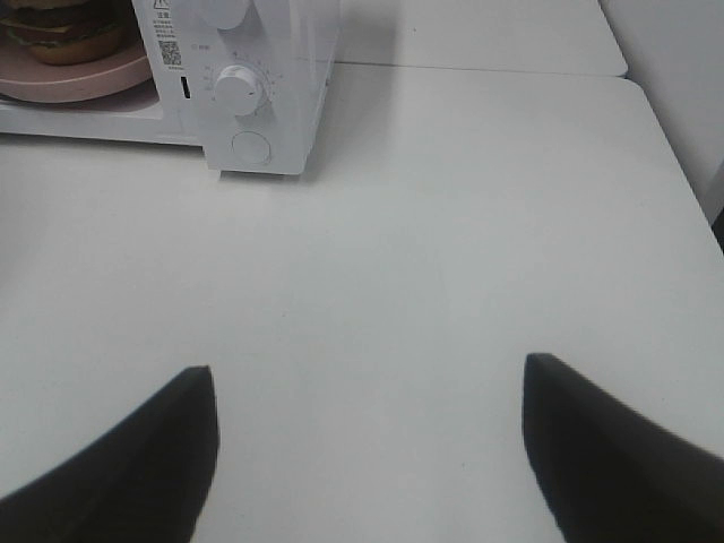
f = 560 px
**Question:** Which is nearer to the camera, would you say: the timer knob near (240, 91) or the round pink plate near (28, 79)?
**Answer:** the timer knob

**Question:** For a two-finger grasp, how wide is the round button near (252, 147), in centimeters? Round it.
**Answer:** about 3 cm

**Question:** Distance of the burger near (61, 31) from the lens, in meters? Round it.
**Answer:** about 0.54 m

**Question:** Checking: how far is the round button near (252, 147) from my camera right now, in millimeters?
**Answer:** about 512 mm

